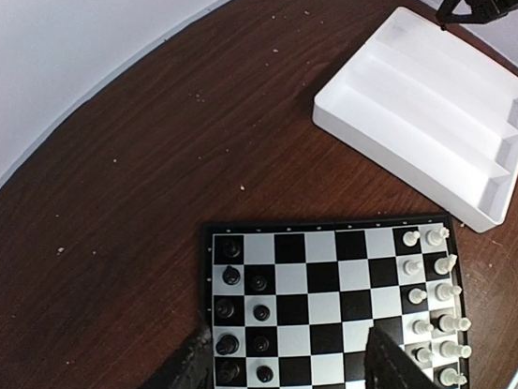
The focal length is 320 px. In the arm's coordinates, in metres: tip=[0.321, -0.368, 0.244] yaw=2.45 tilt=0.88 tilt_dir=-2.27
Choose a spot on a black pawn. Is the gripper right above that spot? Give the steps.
Black pawn: pixel (264, 373)
Spot straight below the gripper: (285, 329)
Error right in the image ≈ -0.020 m
Error up in the image ≈ -0.045 m
Image right, in the arm's axes = (cos(yaw), sin(yaw)) = (cos(2.45), sin(2.45)) = (-0.770, 0.638)
Image up, in the arm's axes = (-sin(yaw), cos(yaw)) = (-0.638, -0.770)
Move = error right × image right + error up × image up = -0.020 × (-0.770, 0.638) + (-0.045) × (-0.638, -0.770) = (0.044, 0.022) m
New position = tip + move = (0.321, -0.368) + (0.044, 0.022) = (0.365, -0.346) m
Distance to move = √(0.044² + 0.022²) = 0.049 m
Lined up (within 0.02 m)? 0.049 ≥ 0.02, so no
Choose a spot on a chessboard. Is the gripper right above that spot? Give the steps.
Chessboard: pixel (295, 293)
Spot straight below the gripper: (285, 329)
Error right in the image ≈ 0.010 m
Error up in the image ≈ 0.037 m
Image right, in the arm's axes = (cos(yaw), sin(yaw)) = (cos(2.45), sin(2.45)) = (-0.770, 0.638)
Image up, in the arm's axes = (-sin(yaw), cos(yaw)) = (-0.638, -0.770)
Move = error right × image right + error up × image up = 0.010 × (-0.770, 0.638) + 0.037 × (-0.638, -0.770) = (-0.031, -0.022) m
New position = tip + move = (0.321, -0.368) + (-0.031, -0.022) = (0.290, -0.390) m
Distance to move = √((-0.031)² + (-0.022)²) = 0.038 m
Lined up (within 0.02 m)? 0.038 ≥ 0.02, so no
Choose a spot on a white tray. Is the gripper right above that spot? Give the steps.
White tray: pixel (419, 101)
Spot straight below the gripper: (285, 329)
Error right in the image ≈ 0.188 m
Error up in the image ≈ 0.290 m
Image right, in the arm's axes = (cos(yaw), sin(yaw)) = (cos(2.45), sin(2.45)) = (-0.770, 0.638)
Image up, in the arm's axes = (-sin(yaw), cos(yaw)) = (-0.638, -0.770)
Move = error right × image right + error up × image up = 0.188 × (-0.770, 0.638) + 0.290 × (-0.638, -0.770) = (-0.330, -0.103) m
New position = tip + move = (0.321, -0.368) + (-0.330, -0.103) = (-0.009, -0.471) m
Distance to move = √((-0.330)² + (-0.103)²) = 0.346 m
Lined up (within 0.02 m)? 0.346 ≥ 0.02, so no
